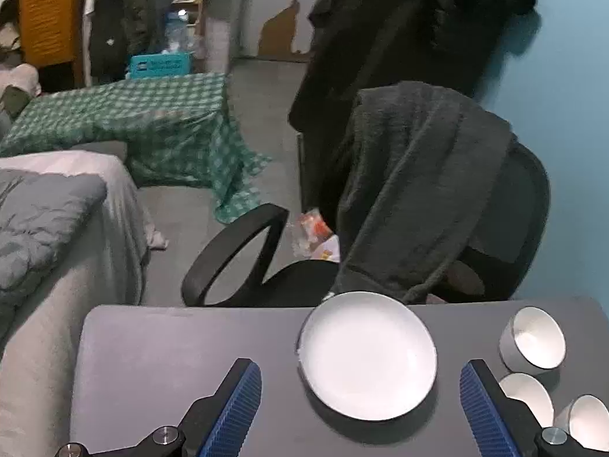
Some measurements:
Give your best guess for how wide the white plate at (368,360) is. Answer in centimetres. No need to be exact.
Close to 17 cm.

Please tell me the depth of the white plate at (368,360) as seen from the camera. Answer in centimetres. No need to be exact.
About 43 cm.

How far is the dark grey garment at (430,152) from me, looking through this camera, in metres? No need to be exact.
Depth: 0.58 m.

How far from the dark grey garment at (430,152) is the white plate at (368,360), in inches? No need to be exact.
Best guess: 14 in.

